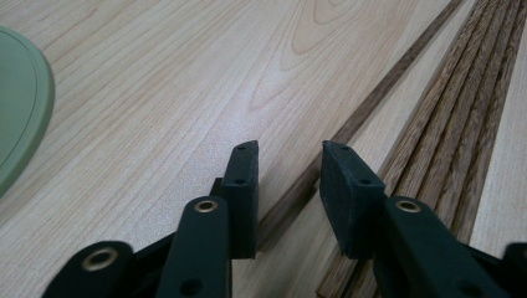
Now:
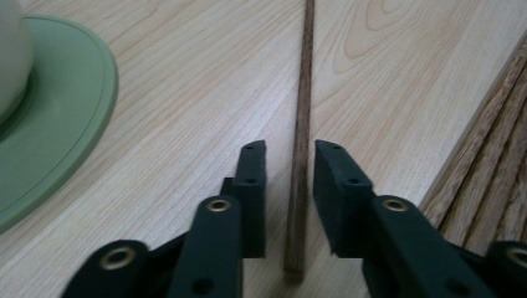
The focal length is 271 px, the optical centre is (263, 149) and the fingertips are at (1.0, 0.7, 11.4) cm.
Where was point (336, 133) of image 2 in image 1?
[282, 132]
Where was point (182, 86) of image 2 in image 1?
[124, 92]
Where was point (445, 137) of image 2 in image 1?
[388, 130]
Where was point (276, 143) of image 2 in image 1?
[222, 146]
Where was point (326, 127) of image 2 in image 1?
[272, 126]
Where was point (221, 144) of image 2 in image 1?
[166, 151]
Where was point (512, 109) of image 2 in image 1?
[449, 99]
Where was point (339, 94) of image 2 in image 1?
[286, 92]
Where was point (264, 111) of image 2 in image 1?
[209, 113]
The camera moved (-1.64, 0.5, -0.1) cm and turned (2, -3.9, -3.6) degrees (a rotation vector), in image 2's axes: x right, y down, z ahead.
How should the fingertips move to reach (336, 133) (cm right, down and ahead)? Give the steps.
In image 1: (282, 132)
Lens distortion: small
Corrected for the turn = (282, 132) rotated by (-2, 3.9, 3.6) degrees = (301, 143)
Parallax in x = 301 - 336 = -35 px
Pixels from centre = 301 - 263 = 38 px
Depth = (focal length * move right - pixels from centre * move ahead) / parallax = (271 * (-1.64) - 38 * (-0.1)) / (-35) = (-444.44 - (-3.8)) / (-35) = -440.64 / (-35) = 12.6 cm
Right of the camera = (x - centre x) * depth / focal length = (336 - 263) * 12.6 / 271 = 3.4 cm
Down from the camera = (y - centre y) * depth / focal length = (133 - 149) * 12.6 / 271 = -0.7 cm
From the fingertips = (right, down, depth) - fingertips = (3.4, -0.7, 12.6) - (1.0, 0.7, 11.4) = (2.4, -1.4, 1.2) cm
Would the fingertips close on that exact spot? no
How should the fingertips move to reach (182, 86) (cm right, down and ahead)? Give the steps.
In image 1: (124, 92)
Lens distortion: small
Corrected for the turn = (124, 92) rotated by (-2, 3.9, 3.6) degrees = (151, 96)
Parallax in x = 151 - 182 = -31 px
Pixels from centre = 151 - 263 = -112 px
Depth = (focal length * move right - pixels from centre * move ahead) / parallax = (271 * (-1.64) - (-112) * (-0.1)) / (-31) = (-444.44 - 11.2) / (-31) = -455.64 / (-31) = 14.7 cm
Right of the camera = (x - centre x) * depth / focal length = (182 - 263) * 14.7 / 271 = -4.4 cm
Down from the camera = (y - centre y) * depth / focal length = (86 - 149) * 14.7 / 271 = -3.4 cm
From the fingertips = (right, down, depth) - fingertips = (-4.4, -3.4, 14.7) - (1.0, 0.7, 11.4) = (-5.4, -4.1, 3.3) cm
Would the fingertips close on that exact spot? no
